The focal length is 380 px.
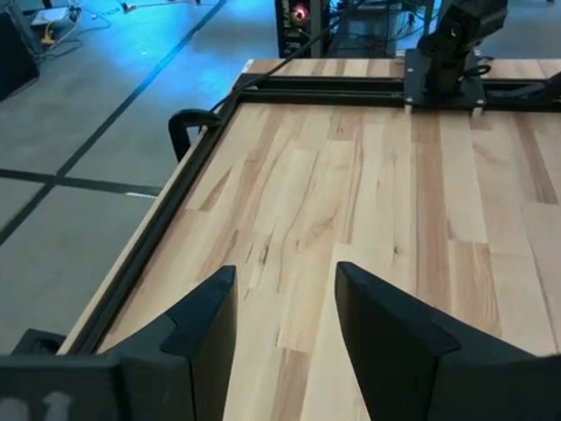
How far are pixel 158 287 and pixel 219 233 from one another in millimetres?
106

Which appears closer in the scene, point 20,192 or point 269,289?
point 269,289

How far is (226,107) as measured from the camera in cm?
70.5

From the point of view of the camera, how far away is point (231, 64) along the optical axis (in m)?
2.832

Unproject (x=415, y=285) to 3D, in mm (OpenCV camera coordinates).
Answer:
(148, 83, 429)

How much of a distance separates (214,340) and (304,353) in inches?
13.00

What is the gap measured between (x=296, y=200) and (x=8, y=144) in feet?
8.272

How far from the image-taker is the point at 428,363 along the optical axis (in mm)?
62

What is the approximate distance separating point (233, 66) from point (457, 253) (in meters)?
2.672

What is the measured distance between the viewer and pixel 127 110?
8.082 feet

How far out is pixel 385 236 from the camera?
18.91 inches

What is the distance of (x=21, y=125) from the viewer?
244.5 centimetres

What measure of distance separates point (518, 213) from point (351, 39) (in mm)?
2540

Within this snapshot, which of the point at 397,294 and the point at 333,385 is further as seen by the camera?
the point at 333,385

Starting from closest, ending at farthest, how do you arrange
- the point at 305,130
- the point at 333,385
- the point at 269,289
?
the point at 333,385 < the point at 269,289 < the point at 305,130

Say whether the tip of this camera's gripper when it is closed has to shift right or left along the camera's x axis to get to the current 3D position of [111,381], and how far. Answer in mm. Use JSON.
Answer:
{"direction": "left", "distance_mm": 17}

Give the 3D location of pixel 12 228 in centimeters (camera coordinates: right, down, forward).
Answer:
(-130.8, 8.8, 173.2)

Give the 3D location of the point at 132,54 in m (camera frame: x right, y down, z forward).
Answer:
(-1.268, -1.339, 3.151)

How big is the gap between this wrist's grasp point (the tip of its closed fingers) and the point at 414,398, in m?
0.050

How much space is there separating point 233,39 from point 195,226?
306.6 cm

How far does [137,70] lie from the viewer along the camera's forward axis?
2.910 m

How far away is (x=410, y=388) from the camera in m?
0.068

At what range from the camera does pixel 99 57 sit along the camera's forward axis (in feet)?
10.335

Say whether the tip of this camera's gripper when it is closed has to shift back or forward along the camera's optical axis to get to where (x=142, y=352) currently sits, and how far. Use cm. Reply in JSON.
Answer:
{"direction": "back", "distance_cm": 5.2}

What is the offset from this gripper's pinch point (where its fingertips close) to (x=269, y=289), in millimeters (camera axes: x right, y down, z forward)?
(-14, 71, 326)

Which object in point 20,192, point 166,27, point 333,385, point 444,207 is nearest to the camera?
point 333,385

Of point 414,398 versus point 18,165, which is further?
point 18,165
